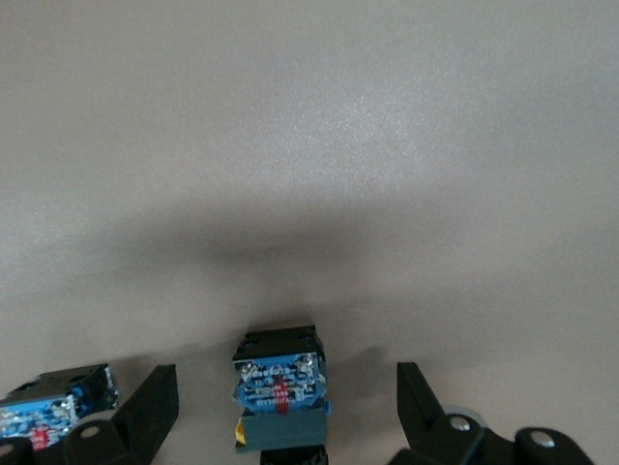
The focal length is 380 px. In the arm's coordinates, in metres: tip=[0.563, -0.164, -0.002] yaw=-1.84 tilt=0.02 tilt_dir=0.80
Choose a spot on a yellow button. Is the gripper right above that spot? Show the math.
Yellow button: at (280, 383)
Spot straight below the gripper: (287, 370)
Gap right in the picture ~ -0.001 m
Gap up in the picture ~ 0.002 m
Picture right, in the arm's axes = (cos(yaw), sin(yaw)) = (cos(-1.84), sin(-1.84)) = (-0.266, -0.964)
Picture up, in the arm's axes = (-sin(yaw), cos(yaw)) = (0.964, -0.266)
Move = gap right * picture right + gap up * picture up = -0.001 * (-0.266, -0.964) + 0.002 * (0.964, -0.266) = (0.002, 0.000) m
New position = tip + move = (0.563, -0.164) + (0.002, 0.000) = (0.565, -0.164) m
Distance to move = sqrt(0.002**2 + 0.000**2) = 0.002 m
Lined up (within 0.02 m)? 0.002 < 0.02, so yes
